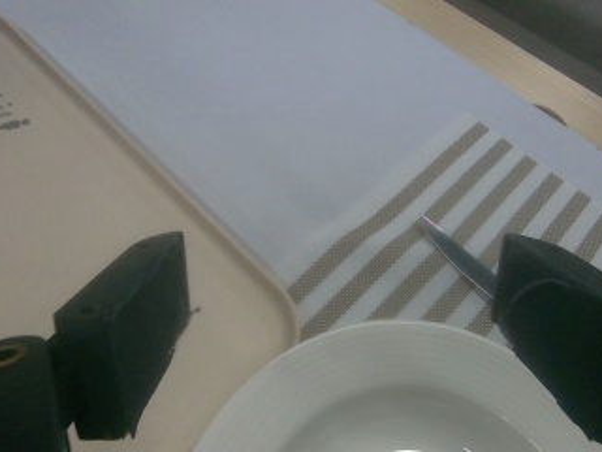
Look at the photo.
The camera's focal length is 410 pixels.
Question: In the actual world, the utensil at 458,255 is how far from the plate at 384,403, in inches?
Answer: 4.6 in

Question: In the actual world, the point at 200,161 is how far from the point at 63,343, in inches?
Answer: 9.4 in

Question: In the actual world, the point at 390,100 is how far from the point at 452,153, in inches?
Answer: 2.7 in

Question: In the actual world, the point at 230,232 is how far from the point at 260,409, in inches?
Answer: 4.6 in

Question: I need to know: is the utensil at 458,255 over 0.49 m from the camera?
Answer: Nope

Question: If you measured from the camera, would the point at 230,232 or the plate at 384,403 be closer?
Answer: The plate at 384,403

